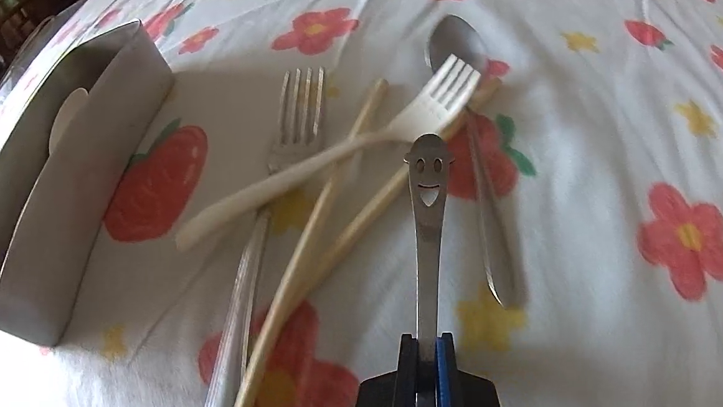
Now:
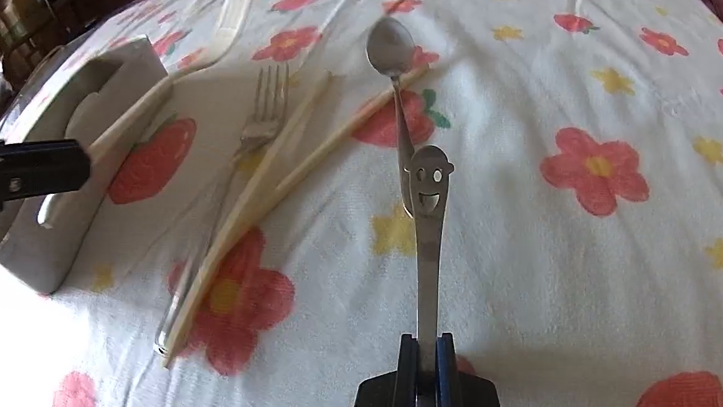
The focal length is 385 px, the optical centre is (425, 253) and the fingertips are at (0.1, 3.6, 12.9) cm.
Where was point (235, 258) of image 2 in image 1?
[283, 342]
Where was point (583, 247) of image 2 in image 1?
[674, 341]
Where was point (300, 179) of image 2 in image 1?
[360, 236]
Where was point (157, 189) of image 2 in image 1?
[166, 226]
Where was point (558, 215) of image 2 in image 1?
[653, 301]
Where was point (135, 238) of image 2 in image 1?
[147, 293]
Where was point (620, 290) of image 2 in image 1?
[703, 389]
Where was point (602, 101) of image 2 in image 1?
[689, 148]
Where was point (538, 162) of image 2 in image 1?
[634, 231]
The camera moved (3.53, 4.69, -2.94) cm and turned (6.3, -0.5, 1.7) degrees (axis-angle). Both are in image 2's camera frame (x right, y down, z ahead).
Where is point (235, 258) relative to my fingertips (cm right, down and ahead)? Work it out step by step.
Match in image 1: (283, 342)
Lens distortion: large, but it mostly cancels out here
Corrected for the turn = (283, 342) rotated by (-6.3, 0.5, -1.7) degrees = (286, 392)
Shift in y = 392 − 258 = 134 px
Pixels from centre = 392 − 253 = 139 px
Depth = (focal length × move down − pixels from centre × move ahead) / shift = (385 × 4.69 − 139 × (-2.94)) / 134 = (1805.65 − (-408.66)) / 134 = 2214.31 / 134 = 16.5 cm
Right of the camera ≈ -8.9 cm
Down from the camera ≈ 0.2 cm
From the fingertips = (right, down, depth) − fingertips = (-8.9, 0.2, 16.5) − (0.1, 3.6, 12.9) = (-9.0, -3.4, 3.6) cm
Is that point where the fingertips would close? no
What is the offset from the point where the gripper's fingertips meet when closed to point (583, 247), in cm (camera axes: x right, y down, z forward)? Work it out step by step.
Match in image 1: (674, 341)
Lens distortion: too large to triangulate
Estimated depth ≈ 14.9 cm
Right of the camera ≈ 6.5 cm
Down from the camera ≈ -0.2 cm
From the fingertips = (right, down, depth) − fingertips = (6.5, -0.2, 14.9) − (0.1, 3.6, 12.9) = (6.4, -3.8, 2.0) cm
Is that point where the fingertips would close? no
